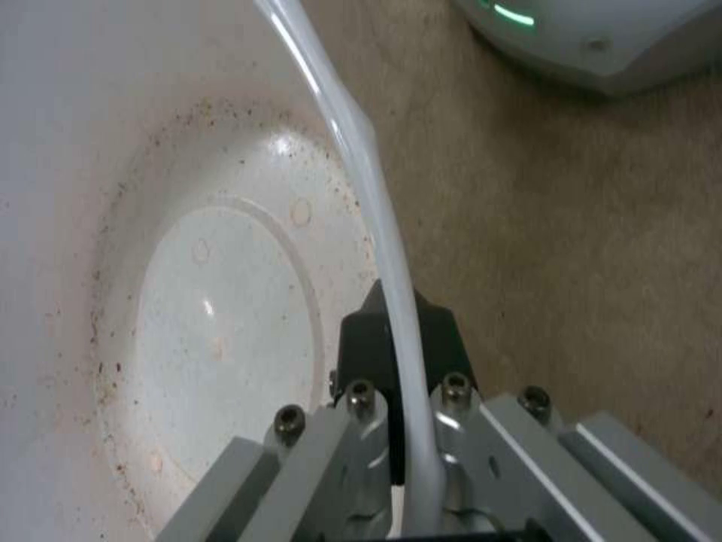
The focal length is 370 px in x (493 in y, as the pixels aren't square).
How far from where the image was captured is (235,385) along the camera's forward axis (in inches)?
7.26

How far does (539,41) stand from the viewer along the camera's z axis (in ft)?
1.631

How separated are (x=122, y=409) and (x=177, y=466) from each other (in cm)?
3.9

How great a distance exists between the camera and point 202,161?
0.612 ft

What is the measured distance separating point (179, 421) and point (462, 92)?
0.692m

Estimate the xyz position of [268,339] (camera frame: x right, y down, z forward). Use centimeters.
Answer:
(-4.5, 2.4, 18.1)

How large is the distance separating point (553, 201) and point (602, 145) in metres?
0.096

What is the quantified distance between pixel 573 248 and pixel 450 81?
0.335 m

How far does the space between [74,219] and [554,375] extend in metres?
0.670

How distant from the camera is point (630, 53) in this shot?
444 mm

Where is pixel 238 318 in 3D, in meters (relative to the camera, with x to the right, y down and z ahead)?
(-0.061, 0.017, 0.185)

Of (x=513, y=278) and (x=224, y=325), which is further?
(x=513, y=278)

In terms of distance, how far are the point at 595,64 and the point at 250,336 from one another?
1.721 feet

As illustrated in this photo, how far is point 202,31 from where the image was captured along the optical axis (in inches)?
5.81

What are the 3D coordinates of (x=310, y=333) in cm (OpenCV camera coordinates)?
(-2.4, 2.1, 17.6)

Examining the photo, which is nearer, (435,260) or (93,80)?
(93,80)

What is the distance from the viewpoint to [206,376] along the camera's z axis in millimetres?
188

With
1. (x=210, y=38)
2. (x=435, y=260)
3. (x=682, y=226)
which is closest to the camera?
(x=210, y=38)

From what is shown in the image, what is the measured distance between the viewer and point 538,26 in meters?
0.476

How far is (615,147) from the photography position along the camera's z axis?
58.9 centimetres

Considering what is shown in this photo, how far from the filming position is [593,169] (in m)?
0.608

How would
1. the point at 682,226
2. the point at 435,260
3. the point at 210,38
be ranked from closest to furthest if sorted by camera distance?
the point at 210,38, the point at 682,226, the point at 435,260

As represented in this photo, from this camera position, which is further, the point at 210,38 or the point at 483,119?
the point at 483,119
